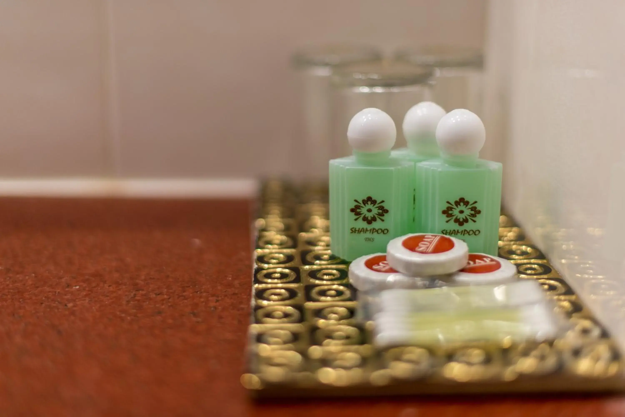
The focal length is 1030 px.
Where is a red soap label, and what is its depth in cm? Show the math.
Location: (428, 244)
Opposite edges: (401, 243), (454, 244)
Size in the image = sqrt((454 - 401)^2 + (244 - 243)^2) = 53 px
Actual size: about 2.5 cm
Distance = focal length * actual size / size in the image = 1030 * 2.5 / 53 = 48.6 cm
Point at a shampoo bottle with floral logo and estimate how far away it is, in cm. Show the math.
Location: (369, 189)
Opposite edges: (362, 256), (378, 109)
Size in the image = sqrt((378 - 362)^2 + (256 - 109)^2) = 148 px
Actual size: about 7.4 cm
Distance = focal length * actual size / size in the image = 1030 * 7.4 / 148 = 51.5 cm
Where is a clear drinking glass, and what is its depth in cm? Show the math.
Location: (321, 98)
Opposite edges: (306, 177), (332, 45)
Size in the image = sqrt((332 - 306)^2 + (177 - 45)^2) = 135 px
Actual size: about 8.9 cm
Distance = focal length * actual size / size in the image = 1030 * 8.9 / 135 = 67.9 cm
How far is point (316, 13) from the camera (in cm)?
70.6
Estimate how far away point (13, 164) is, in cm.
71.7
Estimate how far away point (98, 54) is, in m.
0.70
